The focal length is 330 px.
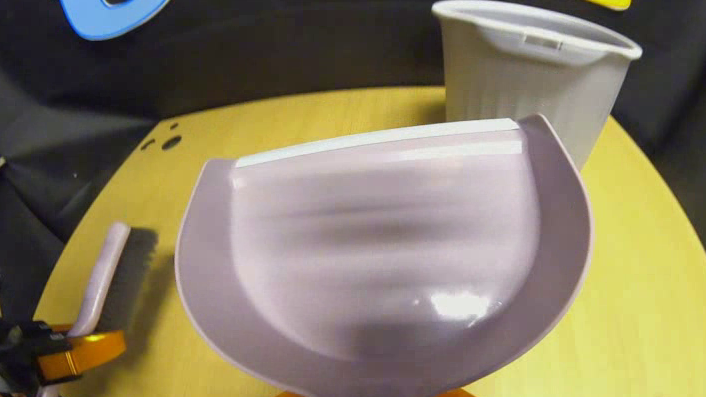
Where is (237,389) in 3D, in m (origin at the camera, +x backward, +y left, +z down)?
(-0.240, 0.115, 0.202)

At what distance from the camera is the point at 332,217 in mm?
167

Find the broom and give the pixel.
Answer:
(102, 281)

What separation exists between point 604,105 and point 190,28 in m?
0.66

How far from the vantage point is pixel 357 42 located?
52.8 cm

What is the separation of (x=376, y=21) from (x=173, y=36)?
1.278ft

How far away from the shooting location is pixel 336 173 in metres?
0.17

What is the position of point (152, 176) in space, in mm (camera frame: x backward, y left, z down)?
(-526, 383, -59)

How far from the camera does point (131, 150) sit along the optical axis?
64.1 centimetres

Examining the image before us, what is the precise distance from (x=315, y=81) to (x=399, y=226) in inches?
21.83

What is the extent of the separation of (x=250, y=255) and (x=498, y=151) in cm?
15.1

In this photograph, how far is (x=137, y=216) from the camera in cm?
44.8

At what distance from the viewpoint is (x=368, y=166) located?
17.2 cm

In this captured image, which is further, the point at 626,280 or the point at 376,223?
the point at 626,280

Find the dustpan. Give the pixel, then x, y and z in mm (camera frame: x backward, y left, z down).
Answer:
(382, 266), at (-151, -14, 37)

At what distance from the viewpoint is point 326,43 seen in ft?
1.75

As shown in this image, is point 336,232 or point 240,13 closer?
point 336,232

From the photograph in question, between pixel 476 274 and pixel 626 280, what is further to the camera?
pixel 626 280

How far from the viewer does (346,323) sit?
14.0 centimetres
